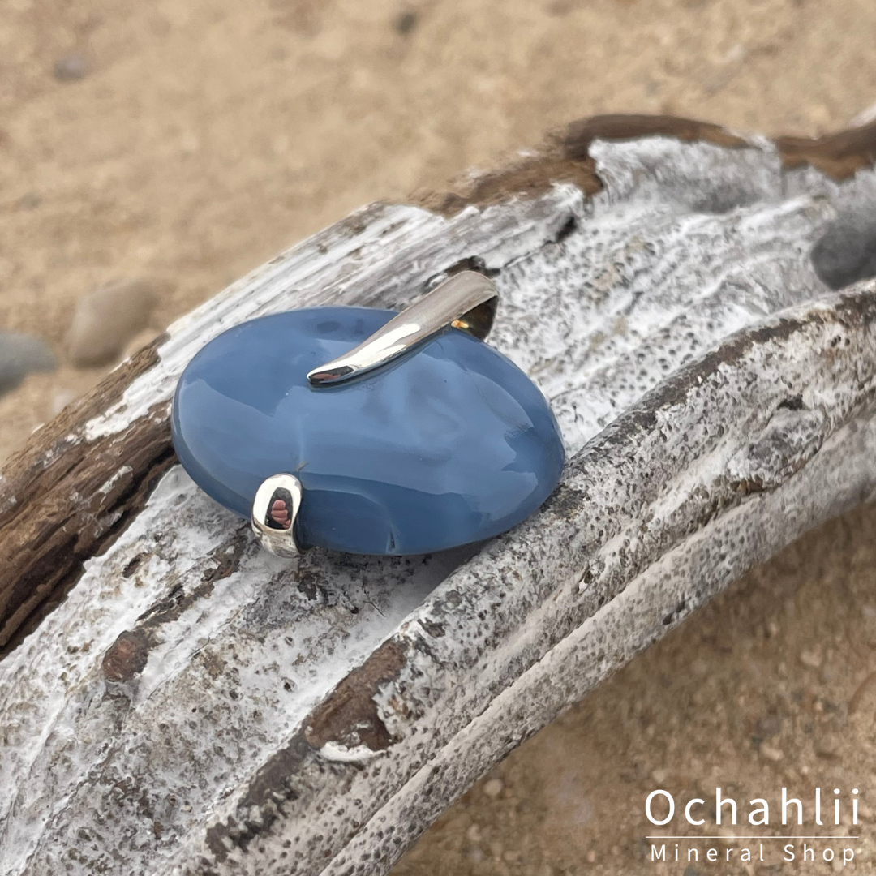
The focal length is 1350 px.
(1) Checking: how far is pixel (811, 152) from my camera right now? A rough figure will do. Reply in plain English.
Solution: 16 cm.
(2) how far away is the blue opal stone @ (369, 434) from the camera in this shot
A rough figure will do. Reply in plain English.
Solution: Approximately 10 cm.
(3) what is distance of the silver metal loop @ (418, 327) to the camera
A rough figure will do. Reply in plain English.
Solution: The depth is 11 cm.
